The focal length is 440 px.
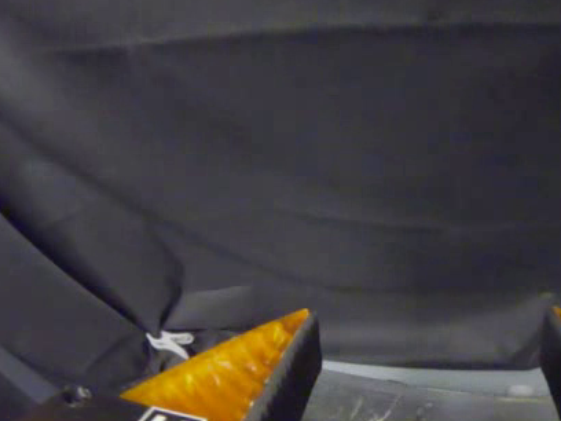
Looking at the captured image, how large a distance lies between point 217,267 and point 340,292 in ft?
0.66

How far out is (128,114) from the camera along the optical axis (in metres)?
0.49

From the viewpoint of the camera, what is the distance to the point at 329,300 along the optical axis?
23.91 inches

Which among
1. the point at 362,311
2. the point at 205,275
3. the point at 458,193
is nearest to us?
the point at 458,193

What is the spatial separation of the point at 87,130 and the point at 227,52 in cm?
30.9

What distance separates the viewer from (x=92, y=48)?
420 mm

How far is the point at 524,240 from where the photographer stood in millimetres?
414

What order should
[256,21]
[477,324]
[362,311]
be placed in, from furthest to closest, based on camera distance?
[362,311]
[477,324]
[256,21]

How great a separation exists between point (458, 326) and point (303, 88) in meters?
0.39

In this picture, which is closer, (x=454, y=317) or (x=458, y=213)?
(x=458, y=213)

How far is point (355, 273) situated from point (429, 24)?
14.79 inches

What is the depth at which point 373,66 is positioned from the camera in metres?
0.31

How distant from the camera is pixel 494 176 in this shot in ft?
1.18

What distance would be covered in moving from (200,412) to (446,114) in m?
0.31

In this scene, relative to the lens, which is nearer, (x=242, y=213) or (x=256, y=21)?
(x=256, y=21)

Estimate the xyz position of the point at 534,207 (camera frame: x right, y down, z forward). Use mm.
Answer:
(238, 1, 372)

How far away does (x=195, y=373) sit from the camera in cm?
12.0

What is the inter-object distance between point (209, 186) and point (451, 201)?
28.8 centimetres

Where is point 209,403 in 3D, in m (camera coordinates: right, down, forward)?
(-0.023, 0.057, 0.104)

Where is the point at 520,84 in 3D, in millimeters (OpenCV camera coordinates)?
(169, -103, 272)

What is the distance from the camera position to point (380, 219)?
467 millimetres

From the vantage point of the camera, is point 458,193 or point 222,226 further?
point 222,226

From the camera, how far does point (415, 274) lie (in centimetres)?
51.6
